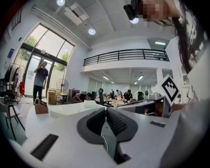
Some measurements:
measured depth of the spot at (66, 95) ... 2.43 m
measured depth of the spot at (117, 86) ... 6.17 m
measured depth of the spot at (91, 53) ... 4.07 m
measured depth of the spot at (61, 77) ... 2.79 m
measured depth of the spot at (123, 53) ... 2.66 m
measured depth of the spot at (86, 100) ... 1.06 m
